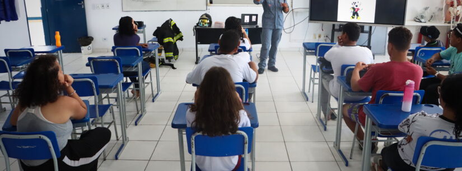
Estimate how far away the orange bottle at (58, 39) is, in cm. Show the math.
Edges: (56, 31), (58, 47)
Real span ≈ 28.9 cm
Span in the image = √((58 - 56)² + (47 - 31)²) = 16 px
Focal length ≈ 350 px
Depth = focal length × real span / span in the image = 350 × 28.9 / 16 = 632.2 cm
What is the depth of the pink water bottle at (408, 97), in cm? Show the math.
Edges: (410, 80), (405, 112)
Real span ≈ 19.6 cm
Span in the image = √((410 - 405)² + (112 - 80)²) = 32 px
Depth = focal length × real span / span in the image = 350 × 19.6 / 32 = 214.4 cm
